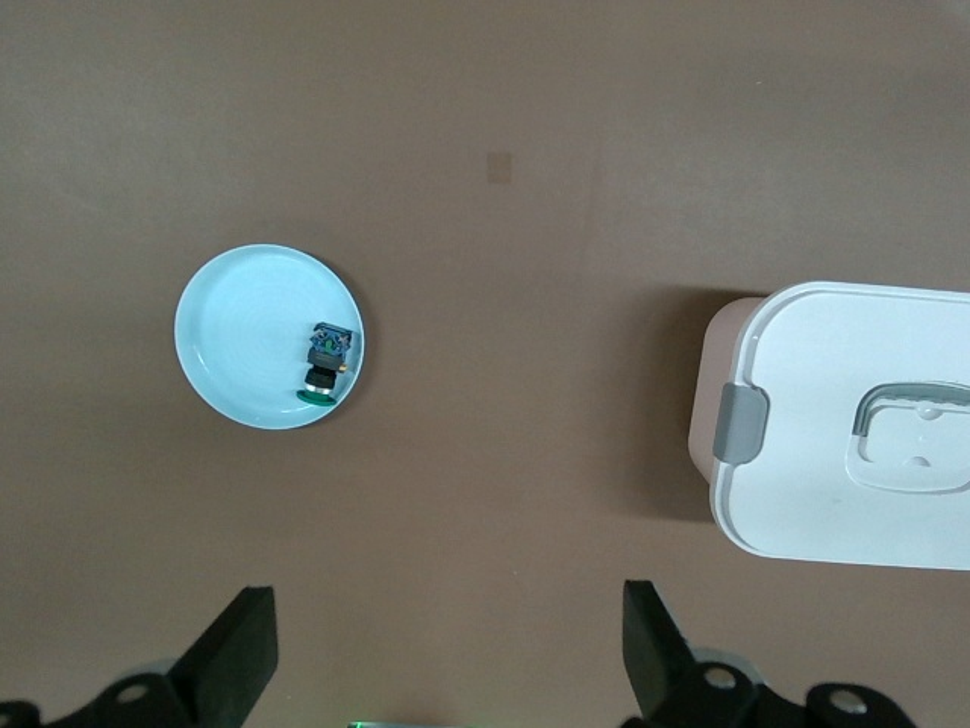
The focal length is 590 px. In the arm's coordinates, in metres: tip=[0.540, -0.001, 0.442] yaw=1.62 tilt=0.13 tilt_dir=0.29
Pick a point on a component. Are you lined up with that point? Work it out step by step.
Component: at (325, 360)
Spot straight below the gripper: (465, 336)
Error right in the picture ≈ -0.138 m
Error up in the picture ≈ -0.016 m
Picture right, in the arm's axes = (cos(yaw), sin(yaw)) = (cos(1.62), sin(1.62)) = (-0.049, 0.999)
Picture up, in the arm's axes = (-sin(yaw), cos(yaw)) = (-0.999, -0.049)
Move = error right × picture right + error up × picture up = -0.138 × (-0.049, 0.999) + (-0.016) × (-0.999, -0.049) = (0.023, -0.137) m
Target = tip + move = (0.540, -0.001) + (0.023, -0.137) = (0.563, -0.138) m
Distance to move = √(0.023² + (-0.137)²) = 0.139 m
Lined up (within 0.02 m)? 0.139 ≥ 0.02, so no
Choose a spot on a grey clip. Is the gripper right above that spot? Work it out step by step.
Grey clip: at (741, 425)
Spot straight below the gripper: (465, 336)
Error right in the picture ≈ 0.225 m
Error up in the picture ≈ -0.053 m
Picture right, in the arm's axes = (cos(yaw), sin(yaw)) = (cos(1.62), sin(1.62)) = (-0.049, 0.999)
Picture up, in the arm's axes = (-sin(yaw), cos(yaw)) = (-0.999, -0.049)
Move = error right × picture right + error up × picture up = 0.225 × (-0.049, 0.999) + (-0.053) × (-0.999, -0.049) = (0.042, 0.227) m
Target = tip + move = (0.540, -0.001) + (0.042, 0.227) = (0.582, 0.226) m
Distance to move = √(0.042² + 0.227²) = 0.231 m
Lined up (within 0.02 m)? 0.231 ≥ 0.02, so no
